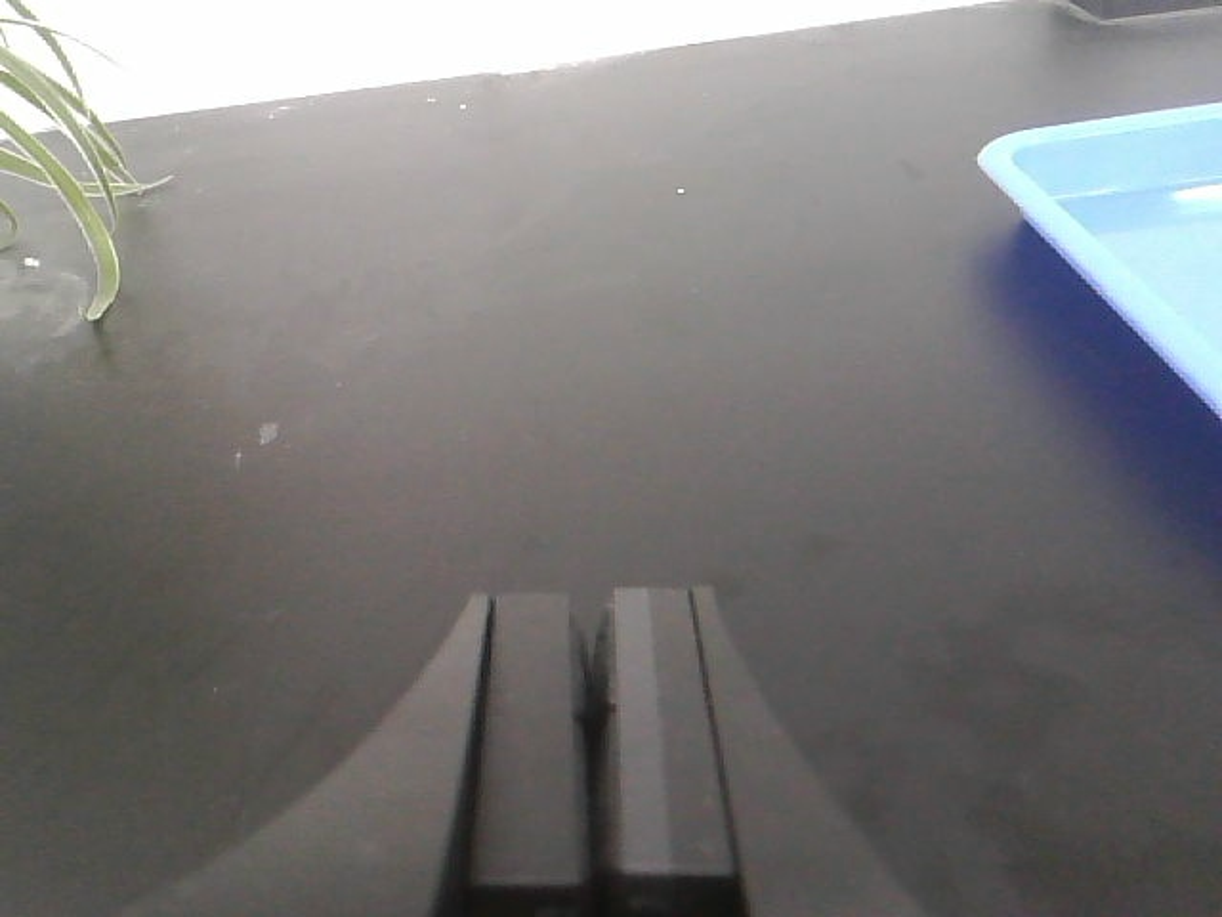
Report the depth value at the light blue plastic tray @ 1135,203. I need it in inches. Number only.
17.5
